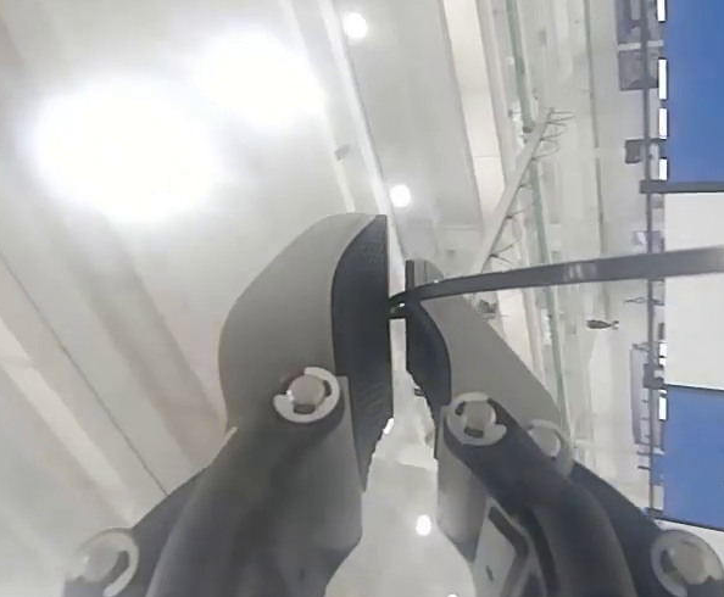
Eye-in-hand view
Which is nearest the camera out of the spot at pixel (558, 51) and the spot at pixel (193, 68)?
spot at pixel (193, 68)
Camera-wise, the spot at pixel (477, 200) or the spot at pixel (690, 485), which is closer?
spot at pixel (690, 485)
What is the distance between the camera and the spot at pixel (260, 146) in cm? Round it. Digits only.
473
How far away does the spot at pixel (100, 161) sit from the point where this was shot in cm? Round it. Digits only.
456
Is the spot at pixel (372, 71) more distant from the camera than 1000 centimetres? Reply YES or NO.
NO.
Any idea how far the spot at pixel (558, 51) is from the spot at pixel (100, 161) in cm? Round it. Digits only.
416
Can you measure the spot at pixel (690, 485) to the spot at pixel (372, 71) in cm? Round it. Digits only.
417
